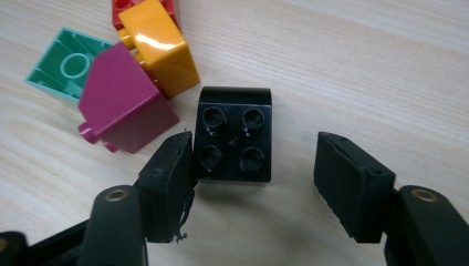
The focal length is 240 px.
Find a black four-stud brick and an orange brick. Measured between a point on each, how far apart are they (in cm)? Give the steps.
Black four-stud brick: at (233, 135), depth: about 9.1 cm
Orange brick: at (157, 47), depth: about 10.0 cm
Difference across the image: about 4.9 cm
Depth difference = 10.0 - 9.1 = 0.9 cm
Distance = sqrt(difference across the image^2 + depth difference^2) = sqrt(4.9^2 + 0.9^2) = 5.0 cm
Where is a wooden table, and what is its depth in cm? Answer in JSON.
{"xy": [358, 67], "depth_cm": 12.9}
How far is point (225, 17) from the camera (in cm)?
14.2
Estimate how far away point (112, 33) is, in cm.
14.2
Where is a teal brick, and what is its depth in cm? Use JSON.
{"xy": [61, 63], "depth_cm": 11.9}
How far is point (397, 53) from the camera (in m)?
0.131
